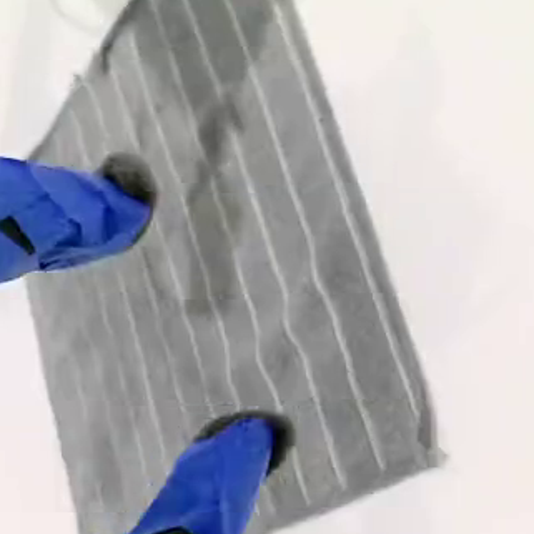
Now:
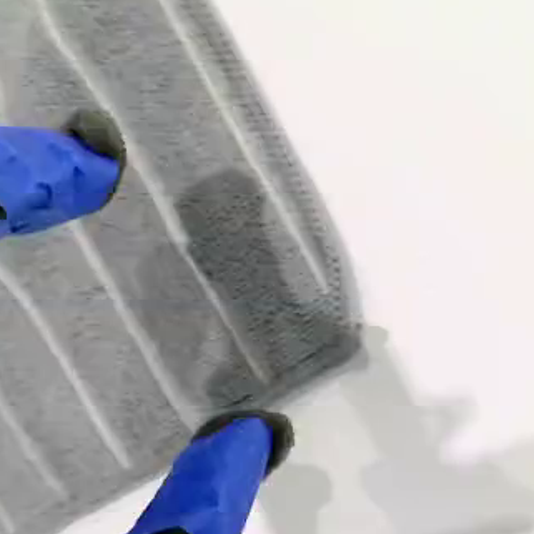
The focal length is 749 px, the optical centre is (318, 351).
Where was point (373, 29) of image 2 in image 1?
[467, 242]
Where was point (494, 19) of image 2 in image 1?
[528, 244]
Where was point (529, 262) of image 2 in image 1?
out of view
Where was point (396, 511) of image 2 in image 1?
out of view
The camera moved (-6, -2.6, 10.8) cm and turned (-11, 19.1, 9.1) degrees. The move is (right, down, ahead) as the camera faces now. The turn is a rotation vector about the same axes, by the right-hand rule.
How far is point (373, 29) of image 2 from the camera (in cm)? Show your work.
Match in image 1: (467, 242)
Lens distortion: small
Corrected for the turn = (467, 242) rotated by (11, -19.1, -9.1) degrees = (184, 86)
Shift in x = 184 − 373 = -189 px
Pixels from centre = 184 − 318 = -134 px
Depth = (focal length × move right − pixels from centre × move ahead) / shift = (749 × (-6) − (-134) × 10.8) / (-189) = (-4494 − (-1447.2)) / (-189) = -3046.8 / (-189) = 16.1 cm
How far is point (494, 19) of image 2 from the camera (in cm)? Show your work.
Match in image 1: (528, 244)
Lens distortion: small
Corrected for the turn = (528, 244) rotated by (11, -19.1, -9.1) degrees = (246, 84)
Shift in x = 246 − 494 = -248 px
Pixels from centre = 246 − 318 = -72 px
Depth = (focal length × move right − pixels from centre × move ahead) / shift = (749 × (-6) − (-72) × 10.8) / (-248) = (-4494 − (-777.6)) / (-248) = -3716.4 / (-248) = 15.0 cm
